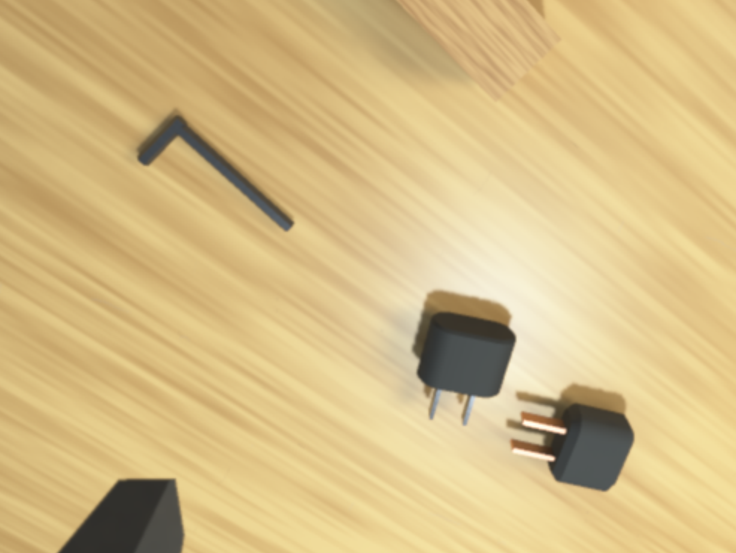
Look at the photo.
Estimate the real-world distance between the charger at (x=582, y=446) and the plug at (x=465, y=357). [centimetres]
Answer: 5.7
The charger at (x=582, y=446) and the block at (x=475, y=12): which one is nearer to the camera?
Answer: block
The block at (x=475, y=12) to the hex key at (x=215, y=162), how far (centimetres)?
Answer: 9.8
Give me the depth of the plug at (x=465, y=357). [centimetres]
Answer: 26.9
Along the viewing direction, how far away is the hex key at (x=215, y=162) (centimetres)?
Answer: 25.5
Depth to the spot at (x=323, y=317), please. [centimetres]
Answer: 28.3
